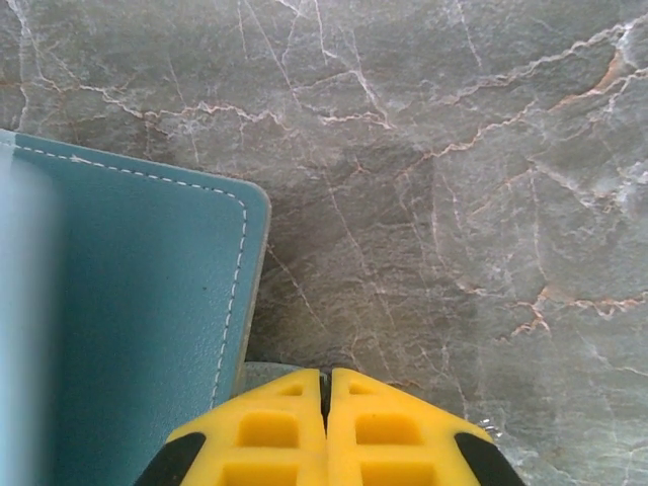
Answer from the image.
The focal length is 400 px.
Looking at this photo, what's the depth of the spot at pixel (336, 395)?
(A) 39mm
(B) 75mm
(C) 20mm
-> (B) 75mm
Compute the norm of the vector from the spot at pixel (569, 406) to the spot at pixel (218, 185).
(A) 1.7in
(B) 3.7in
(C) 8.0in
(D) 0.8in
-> (B) 3.7in
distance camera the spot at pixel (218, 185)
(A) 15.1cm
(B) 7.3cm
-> (B) 7.3cm
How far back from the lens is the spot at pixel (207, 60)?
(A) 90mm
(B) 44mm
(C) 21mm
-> (A) 90mm
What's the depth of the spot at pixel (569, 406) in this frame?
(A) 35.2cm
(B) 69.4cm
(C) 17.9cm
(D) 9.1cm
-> (D) 9.1cm
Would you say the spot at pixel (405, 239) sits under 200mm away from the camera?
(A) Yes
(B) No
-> (A) Yes
